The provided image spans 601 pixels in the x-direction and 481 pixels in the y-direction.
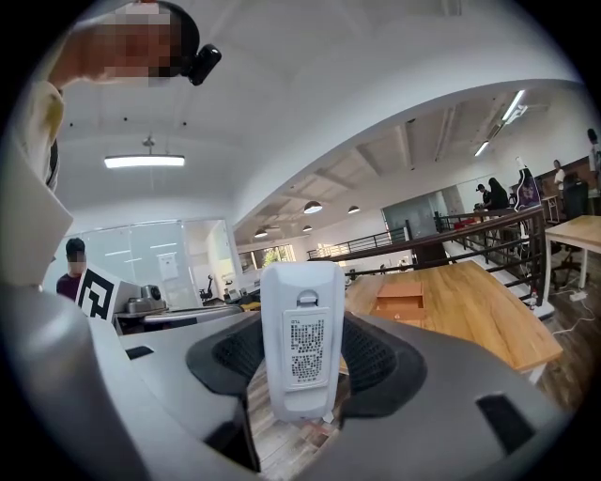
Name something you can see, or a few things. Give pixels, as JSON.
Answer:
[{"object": "white remote control", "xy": [300, 309]}]

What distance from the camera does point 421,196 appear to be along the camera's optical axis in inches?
241.90

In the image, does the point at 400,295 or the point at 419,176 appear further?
the point at 419,176

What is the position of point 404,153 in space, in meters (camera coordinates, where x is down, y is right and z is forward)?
(-4.003, 4.661, 5.088)

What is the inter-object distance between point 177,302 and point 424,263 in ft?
15.773

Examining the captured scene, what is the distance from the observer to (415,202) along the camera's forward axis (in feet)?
21.034

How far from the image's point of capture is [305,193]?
754.7 cm

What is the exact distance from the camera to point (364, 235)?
27.591 ft

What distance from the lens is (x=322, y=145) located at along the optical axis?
1885 mm

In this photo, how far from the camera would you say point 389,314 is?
2.329 feet

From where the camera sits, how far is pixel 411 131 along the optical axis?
374.8 cm

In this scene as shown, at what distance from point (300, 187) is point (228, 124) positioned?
4.487 meters

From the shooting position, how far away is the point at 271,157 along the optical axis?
2.696 metres

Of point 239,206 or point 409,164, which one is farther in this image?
point 409,164

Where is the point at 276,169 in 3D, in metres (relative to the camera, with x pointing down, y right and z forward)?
(-1.410, -0.515, 2.615)

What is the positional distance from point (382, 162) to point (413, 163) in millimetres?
1932

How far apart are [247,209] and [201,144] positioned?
2.109 metres

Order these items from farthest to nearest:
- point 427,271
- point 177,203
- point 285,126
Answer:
point 177,203
point 285,126
point 427,271
